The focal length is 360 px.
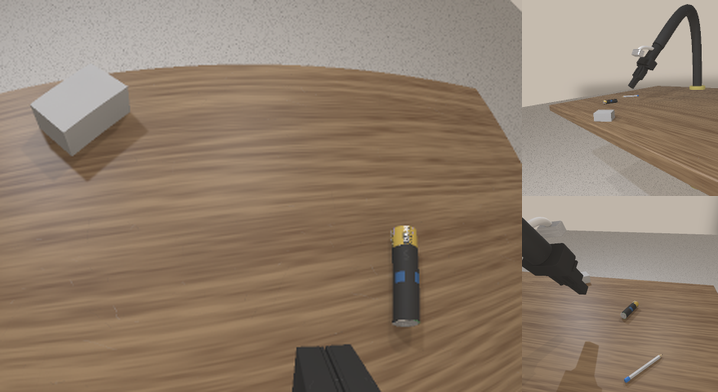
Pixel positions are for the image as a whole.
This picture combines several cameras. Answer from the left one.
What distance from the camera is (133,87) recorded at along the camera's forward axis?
0.264 m

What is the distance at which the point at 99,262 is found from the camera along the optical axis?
0.189 metres

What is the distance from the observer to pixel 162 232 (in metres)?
0.208

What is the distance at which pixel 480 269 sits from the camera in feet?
0.825

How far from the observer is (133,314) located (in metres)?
0.179

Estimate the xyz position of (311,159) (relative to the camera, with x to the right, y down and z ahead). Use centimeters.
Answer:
(3.7, -2.7, 26.2)

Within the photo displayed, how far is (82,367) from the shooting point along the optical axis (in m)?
0.157

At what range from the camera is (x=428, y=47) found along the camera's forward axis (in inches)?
72.08

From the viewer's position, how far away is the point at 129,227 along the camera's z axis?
0.670 feet

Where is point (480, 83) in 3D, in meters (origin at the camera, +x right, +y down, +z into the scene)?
(1.304, -0.707, 1.807)

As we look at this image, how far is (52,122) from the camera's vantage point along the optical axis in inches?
7.95
